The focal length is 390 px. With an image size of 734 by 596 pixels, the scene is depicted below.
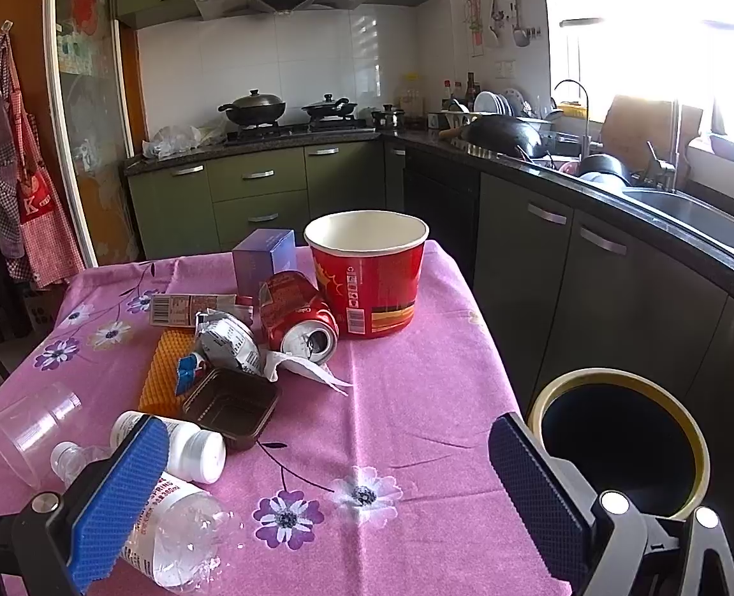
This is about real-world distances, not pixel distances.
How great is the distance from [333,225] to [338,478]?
0.283 metres

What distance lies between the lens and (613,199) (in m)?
0.680

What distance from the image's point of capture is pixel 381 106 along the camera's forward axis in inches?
87.42

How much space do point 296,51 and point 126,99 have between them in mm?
998

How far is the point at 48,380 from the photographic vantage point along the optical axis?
13.56 inches

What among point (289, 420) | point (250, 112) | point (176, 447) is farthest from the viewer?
point (250, 112)

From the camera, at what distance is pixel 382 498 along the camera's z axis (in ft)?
0.814

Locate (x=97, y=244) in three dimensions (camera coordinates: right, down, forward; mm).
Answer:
(-1014, -216, 1236)

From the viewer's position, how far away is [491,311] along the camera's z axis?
1178 mm

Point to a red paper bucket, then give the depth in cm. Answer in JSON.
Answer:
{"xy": [368, 271], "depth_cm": 37.9}

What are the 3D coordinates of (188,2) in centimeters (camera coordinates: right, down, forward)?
(-83.3, -150.6, 141.2)

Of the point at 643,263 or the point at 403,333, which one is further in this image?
the point at 643,263

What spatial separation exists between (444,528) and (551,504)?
0.601 ft

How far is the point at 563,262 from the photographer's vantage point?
2.697 ft

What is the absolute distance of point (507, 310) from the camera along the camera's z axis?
3.565ft

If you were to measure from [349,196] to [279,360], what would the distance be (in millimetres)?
1695

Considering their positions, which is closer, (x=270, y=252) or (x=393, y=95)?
(x=270, y=252)

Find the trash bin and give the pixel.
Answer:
(700,447)

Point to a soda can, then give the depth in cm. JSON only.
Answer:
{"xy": [298, 316], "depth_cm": 35.7}

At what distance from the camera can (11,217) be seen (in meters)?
0.920
